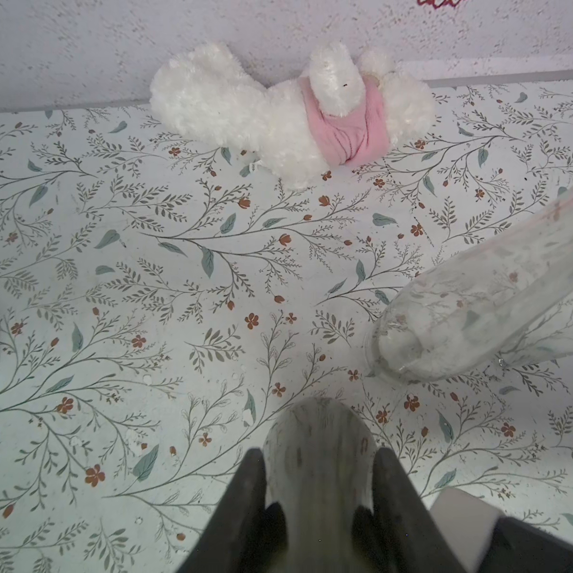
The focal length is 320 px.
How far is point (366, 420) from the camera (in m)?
0.335
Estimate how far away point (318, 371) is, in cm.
35.0
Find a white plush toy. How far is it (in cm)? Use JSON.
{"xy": [332, 118], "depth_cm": 33.1}
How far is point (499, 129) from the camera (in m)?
0.468
